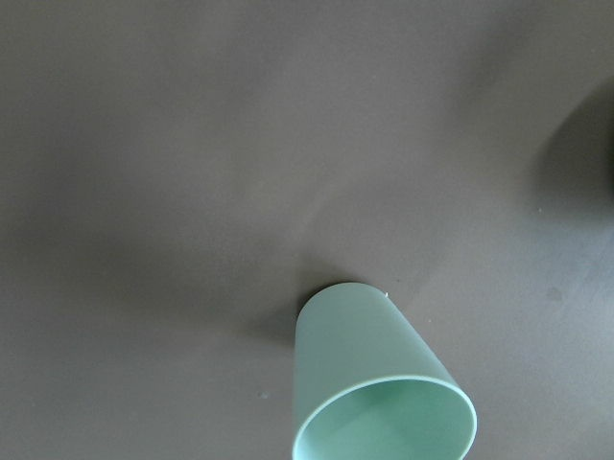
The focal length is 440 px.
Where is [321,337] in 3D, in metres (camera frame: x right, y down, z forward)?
(0.006, 0.050, 0.203)

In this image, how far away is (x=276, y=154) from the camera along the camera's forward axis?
21.0 cm

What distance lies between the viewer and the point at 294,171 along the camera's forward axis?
214mm

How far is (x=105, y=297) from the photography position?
230 mm

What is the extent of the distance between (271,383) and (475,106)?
0.194 metres

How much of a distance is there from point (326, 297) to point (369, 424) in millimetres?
69

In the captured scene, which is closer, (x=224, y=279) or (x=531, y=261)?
(x=224, y=279)

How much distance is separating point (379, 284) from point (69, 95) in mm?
177

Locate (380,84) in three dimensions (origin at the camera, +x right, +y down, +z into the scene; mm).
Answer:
(33, -66, 202)

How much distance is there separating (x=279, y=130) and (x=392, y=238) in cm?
8.4

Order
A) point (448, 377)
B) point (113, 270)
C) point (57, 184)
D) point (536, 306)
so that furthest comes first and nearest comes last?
point (536, 306) > point (113, 270) > point (57, 184) > point (448, 377)

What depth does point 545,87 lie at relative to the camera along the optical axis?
213 millimetres

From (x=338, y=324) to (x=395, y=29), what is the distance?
134 mm

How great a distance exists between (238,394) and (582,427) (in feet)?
0.855

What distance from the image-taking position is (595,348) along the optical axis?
0.296 m

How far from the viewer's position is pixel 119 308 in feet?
0.769

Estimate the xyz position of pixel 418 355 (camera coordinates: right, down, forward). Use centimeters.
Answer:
(4.6, 5.3, 18.4)

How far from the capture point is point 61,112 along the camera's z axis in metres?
0.189

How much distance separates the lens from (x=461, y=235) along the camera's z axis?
0.243 m

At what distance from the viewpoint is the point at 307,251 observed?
234 mm

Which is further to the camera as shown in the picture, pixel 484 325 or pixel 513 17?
pixel 484 325

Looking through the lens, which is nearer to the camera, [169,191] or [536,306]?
[169,191]

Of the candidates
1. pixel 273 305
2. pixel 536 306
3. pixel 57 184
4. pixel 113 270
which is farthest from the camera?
pixel 536 306
